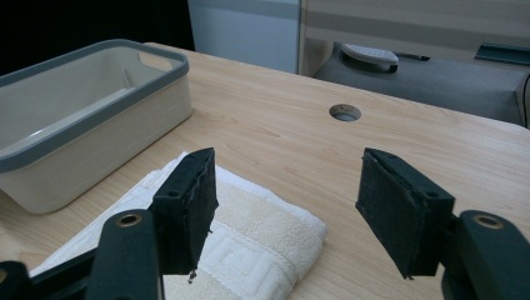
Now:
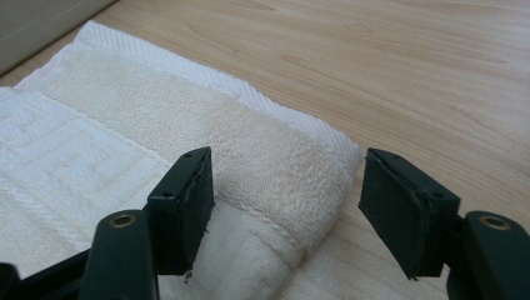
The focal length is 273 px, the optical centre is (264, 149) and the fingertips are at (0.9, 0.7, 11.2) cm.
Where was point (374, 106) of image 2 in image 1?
[337, 201]
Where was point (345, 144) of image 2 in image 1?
[318, 223]
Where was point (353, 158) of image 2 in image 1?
[322, 230]
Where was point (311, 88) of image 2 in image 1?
[302, 189]
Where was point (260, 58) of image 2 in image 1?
[271, 168]
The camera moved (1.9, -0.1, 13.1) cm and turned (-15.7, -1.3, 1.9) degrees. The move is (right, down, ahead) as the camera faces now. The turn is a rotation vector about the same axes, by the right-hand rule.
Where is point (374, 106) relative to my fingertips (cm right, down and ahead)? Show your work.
In image 1: (337, 201)
Lens distortion: small
Corrected for the turn = (337, 201) rotated by (15.7, 1.3, -1.9) degrees = (343, 123)
Parallax in x = 343 - 374 = -31 px
Pixels from centre = 343 - 264 = 79 px
Depth = (focal length * move right - pixels from centre * move ahead) / parallax = (273 * 1.9 - 79 * 13.1) / (-31) = (518.7 - 1034.9) / (-31) = -516.2 / (-31) = 16.7 cm
Right of the camera = (x - centre x) * depth / focal length = (374 - 264) * 16.7 / 273 = 6.7 cm
Down from the camera = (y - centre y) * depth / focal length = (106 - 149) * 16.7 / 273 = -2.6 cm
From the fingertips = (right, down, depth) - fingertips = (6.7, -2.6, 16.7) - (0.9, 0.7, 11.2) = (5.8, -3.3, 5.5) cm
Between the fingers? no
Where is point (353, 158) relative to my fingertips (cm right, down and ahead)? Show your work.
In image 1: (322, 230)
Lens distortion: small
Corrected for the turn = (322, 230) rotated by (15.7, 1.3, -1.9) degrees = (327, 151)
Parallax in x = 327 - 353 = -26 px
Pixels from centre = 327 - 264 = 63 px
Depth = (focal length * move right - pixels from centre * move ahead) / parallax = (273 * 1.9 - 63 * 13.1) / (-26) = (518.7 - 825.3) / (-26) = -306.6 / (-26) = 11.8 cm
Right of the camera = (x - centre x) * depth / focal length = (353 - 264) * 11.8 / 273 = 3.8 cm
Down from the camera = (y - centre y) * depth / focal length = (158 - 149) * 11.8 / 273 = 0.4 cm
From the fingertips = (right, down, depth) - fingertips = (3.8, 0.4, 11.8) - (0.9, 0.7, 11.2) = (2.9, -0.3, 0.6) cm
Between the fingers? maybe
